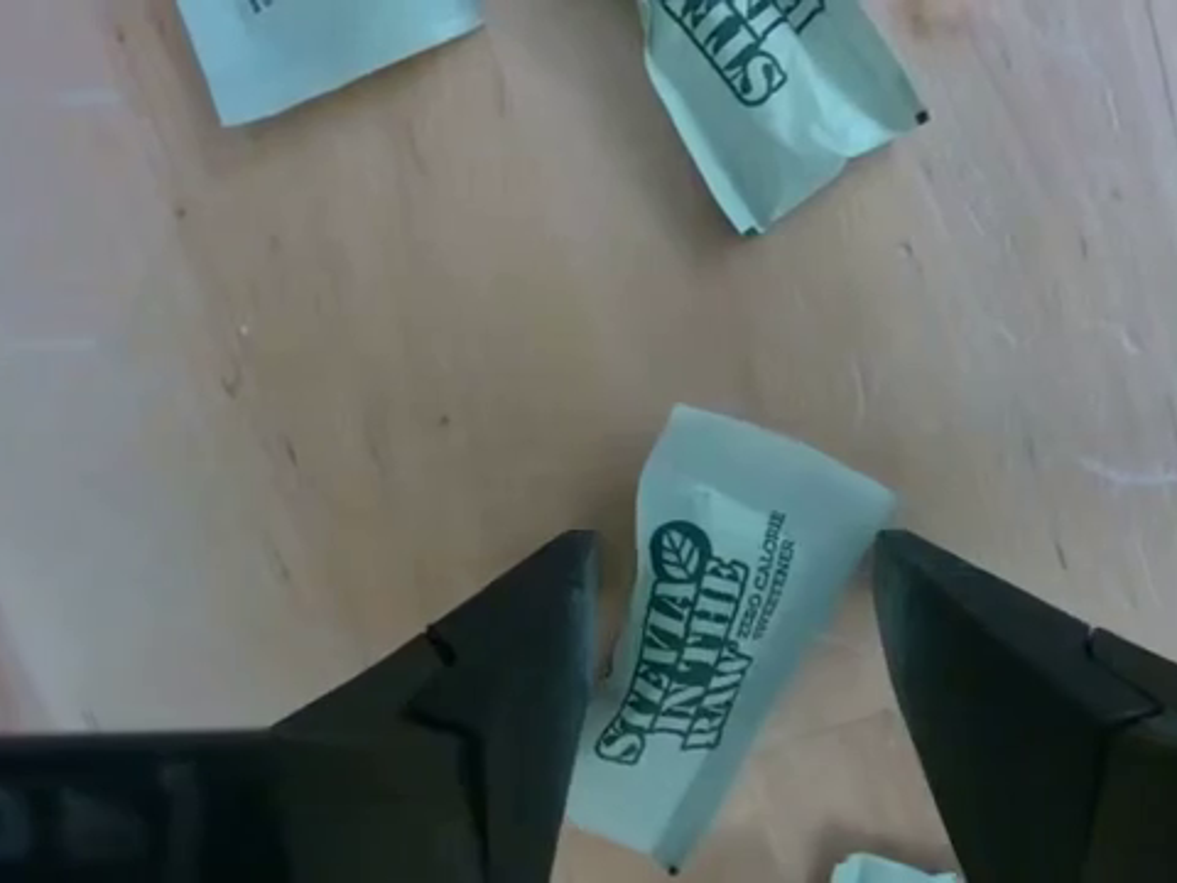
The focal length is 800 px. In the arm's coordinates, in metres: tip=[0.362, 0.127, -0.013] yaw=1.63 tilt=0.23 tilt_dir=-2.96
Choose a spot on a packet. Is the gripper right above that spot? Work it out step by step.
Packet: pixel (761, 518)
Spot straight below the gripper: (754, 573)
Gap right in the picture: about 0.001 m
Gap up in the picture: about 0.009 m
Picture right, in the arm's axes = (cos(yaw), sin(yaw)) = (cos(1.63), sin(1.63)) = (-0.059, 0.998)
Picture up, in the arm's axes = (-sin(yaw), cos(yaw)) = (-0.998, -0.059)
Move = gap right * picture right + gap up * picture up = 0.001 * (-0.059, 0.998) + 0.009 * (-0.998, -0.059) = (-0.009, 0.000) m
New position = tip + move = (0.362, 0.127) + (-0.009, 0.000) = (0.353, 0.127) m
Length of the move = sqrt((-0.009)^2 + 0.000^2) = 0.009 m
Lined up (within 0.02 m)? 0.009 < 0.02, so yes
